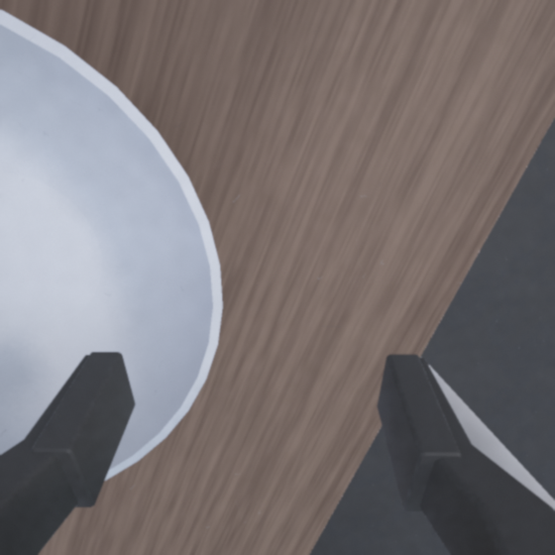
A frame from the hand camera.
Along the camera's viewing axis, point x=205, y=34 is 0.142 meters out.
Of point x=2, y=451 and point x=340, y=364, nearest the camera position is point x=2, y=451.
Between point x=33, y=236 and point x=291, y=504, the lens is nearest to point x=33, y=236.
